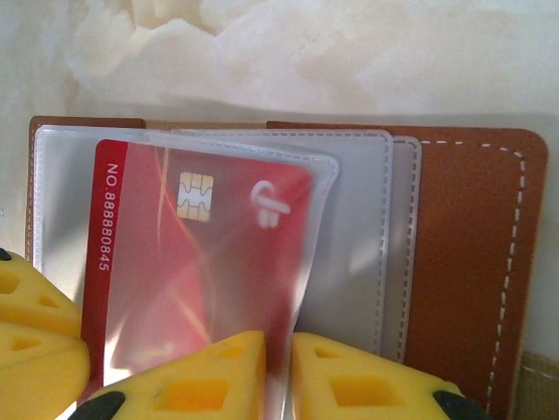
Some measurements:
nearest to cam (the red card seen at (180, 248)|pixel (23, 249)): The red card seen at (180, 248).
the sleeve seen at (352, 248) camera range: 90 millimeters.
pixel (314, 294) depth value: 94 millimeters.
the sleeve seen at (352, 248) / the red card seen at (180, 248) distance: 41 millimeters.
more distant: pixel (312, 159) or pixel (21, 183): Pixel (21, 183).
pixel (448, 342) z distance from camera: 78 millimeters.
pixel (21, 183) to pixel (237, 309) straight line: 125 millimeters.
